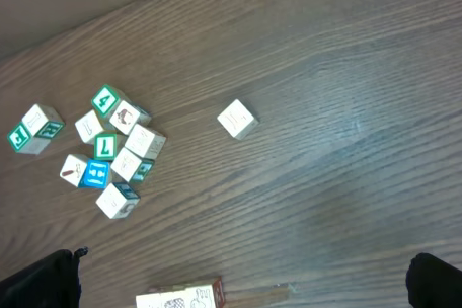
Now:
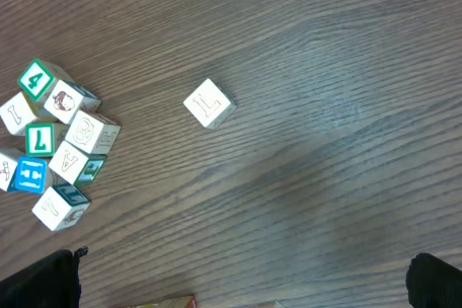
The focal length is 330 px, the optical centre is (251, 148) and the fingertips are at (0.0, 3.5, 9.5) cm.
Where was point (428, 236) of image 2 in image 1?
[416, 229]
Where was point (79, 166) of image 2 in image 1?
[134, 168]
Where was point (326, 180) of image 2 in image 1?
[331, 182]
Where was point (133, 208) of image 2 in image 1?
[173, 203]
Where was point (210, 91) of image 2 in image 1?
[238, 109]
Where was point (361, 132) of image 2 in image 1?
[359, 142]
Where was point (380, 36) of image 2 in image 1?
[374, 66]
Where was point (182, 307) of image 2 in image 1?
[211, 283]
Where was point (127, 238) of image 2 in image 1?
[167, 228]
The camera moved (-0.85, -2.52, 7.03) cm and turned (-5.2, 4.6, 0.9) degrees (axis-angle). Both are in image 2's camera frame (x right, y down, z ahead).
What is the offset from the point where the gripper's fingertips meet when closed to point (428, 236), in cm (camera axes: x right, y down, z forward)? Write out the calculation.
In image 1: (416, 229)
Lens distortion: small
Corrected for the turn = (416, 229) rotated by (5.2, -4.6, -0.9) degrees = (383, 193)
Parallax in x = 383 − 428 = -45 px
Pixels from centre = 383 − 251 = 132 px
Depth = (focal length × move right − pixels from centre × move ahead) / parallax = (330 × (-0.85) − 132 × 7.03) / (-45) = (-280.5 − 927.96) / (-45) = -1208.46 / (-45) = 26.9 cm
Right of the camera ≈ 14.6 cm
Down from the camera ≈ 7.3 cm
From the fingertips = (right, down, depth) − fingertips = (14.6, 7.3, 26.9) − (0.0, 3.5, 9.5) = (14.6, 3.8, 17.4) cm
If I closed now, would that point be between the fingertips? no
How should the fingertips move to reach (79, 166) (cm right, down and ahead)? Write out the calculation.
In image 1: (134, 168)
Lens distortion: small
Corrected for the turn = (134, 168) rotated by (5.2, -4.6, -0.9) degrees = (104, 140)
Parallax in y = 140 − 166 = -26 px
Pixels from centre = 140 − 148 = -8 px
Depth = (focal length × move down − pixels from centre × move ahead) / parallax = (330 × (-2.52) − (-8) × 7.03) / (-26) = (-831.6 − (-56.24)) / (-26) = -775.36 / (-26) = 29.8 cm
Right of the camera = (x − centre x) × depth / focal length = (79 − 251) × 29.8 / 330 = -15.5 cm
Down from the camera = (y − centre y) × depth / focal length = (166 − 148) × 29.8 / 330 = 1.6 cm
From the fingertips = (right, down, depth) − fingertips = (-15.5, 1.6, 29.8) − (0.0, 3.5, 9.5) = (-15.5, -1.9, 20.3) cm
If I closed now, would that point be between the fingertips? no
